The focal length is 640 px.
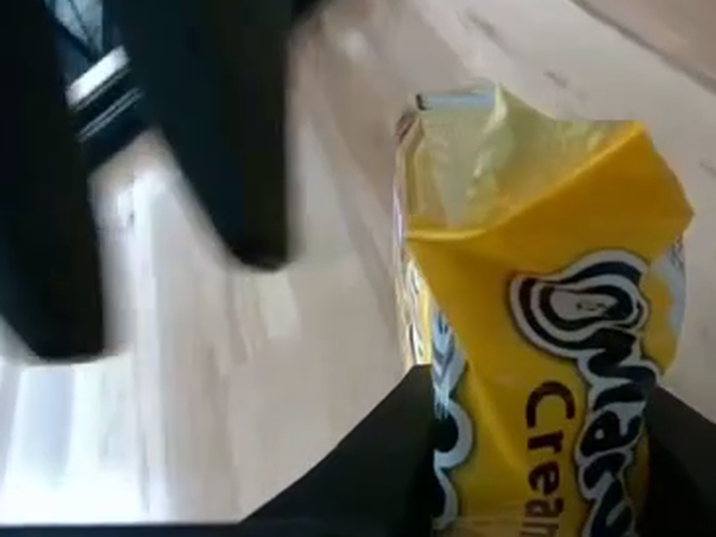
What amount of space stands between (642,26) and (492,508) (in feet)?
0.790

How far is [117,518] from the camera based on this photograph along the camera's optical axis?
10.93 inches

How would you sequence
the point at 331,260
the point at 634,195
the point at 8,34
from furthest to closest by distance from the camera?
the point at 331,260 → the point at 8,34 → the point at 634,195

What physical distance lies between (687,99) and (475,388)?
0.197m

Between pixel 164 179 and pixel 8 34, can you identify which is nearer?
pixel 8 34

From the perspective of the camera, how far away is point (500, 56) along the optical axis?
29.3 cm

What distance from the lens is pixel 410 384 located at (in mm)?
98

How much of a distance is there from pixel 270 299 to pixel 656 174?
0.244 m

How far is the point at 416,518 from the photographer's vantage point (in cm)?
5.9

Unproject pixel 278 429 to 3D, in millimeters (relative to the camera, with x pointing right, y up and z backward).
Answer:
(-29, -62, -249)

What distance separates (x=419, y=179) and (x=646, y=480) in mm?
44

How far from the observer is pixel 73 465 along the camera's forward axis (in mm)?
317

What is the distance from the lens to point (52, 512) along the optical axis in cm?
30.6

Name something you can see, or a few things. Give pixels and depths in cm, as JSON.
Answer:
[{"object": "yellow Maruchan noodle packet", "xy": [537, 268], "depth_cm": 6.4}]

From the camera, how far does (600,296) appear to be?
0.064 m

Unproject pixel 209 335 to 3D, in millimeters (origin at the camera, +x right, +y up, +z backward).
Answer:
(-67, -31, -308)

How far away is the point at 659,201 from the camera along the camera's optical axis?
63 millimetres

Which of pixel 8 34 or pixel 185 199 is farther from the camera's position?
pixel 185 199
